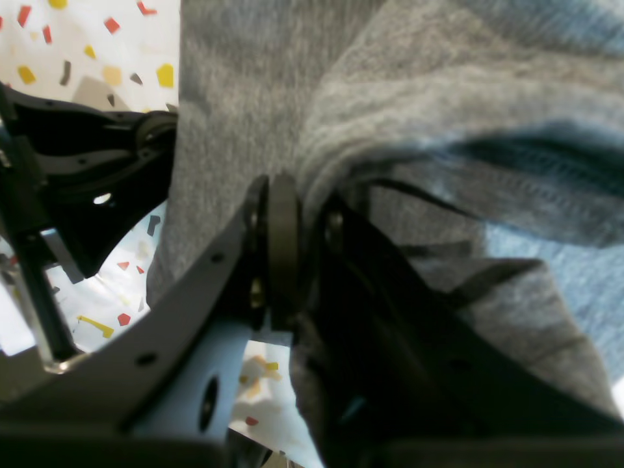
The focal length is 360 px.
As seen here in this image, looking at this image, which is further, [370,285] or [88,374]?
[370,285]

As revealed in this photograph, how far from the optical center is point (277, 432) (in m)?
0.233

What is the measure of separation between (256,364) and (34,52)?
0.750 feet

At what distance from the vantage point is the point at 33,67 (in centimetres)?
20.3

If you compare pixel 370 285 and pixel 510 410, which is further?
pixel 370 285

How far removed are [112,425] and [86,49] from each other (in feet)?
0.721

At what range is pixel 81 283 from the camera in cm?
23.8

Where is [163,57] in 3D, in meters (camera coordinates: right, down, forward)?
(-0.079, -0.093, 0.185)

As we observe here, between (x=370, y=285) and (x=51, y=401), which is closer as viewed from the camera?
(x=51, y=401)

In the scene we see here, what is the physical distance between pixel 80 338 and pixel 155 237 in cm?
10.4

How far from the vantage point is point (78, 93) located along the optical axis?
20.2 cm

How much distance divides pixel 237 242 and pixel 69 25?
0.637 ft

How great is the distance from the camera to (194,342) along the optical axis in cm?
6.0

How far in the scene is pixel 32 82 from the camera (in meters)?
0.206

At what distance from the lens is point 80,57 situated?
0.641ft

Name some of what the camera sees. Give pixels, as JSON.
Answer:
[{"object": "t-shirt", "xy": [470, 98]}]

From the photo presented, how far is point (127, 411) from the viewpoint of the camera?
47mm

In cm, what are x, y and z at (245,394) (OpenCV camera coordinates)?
(-4.4, 10.5, 23.3)
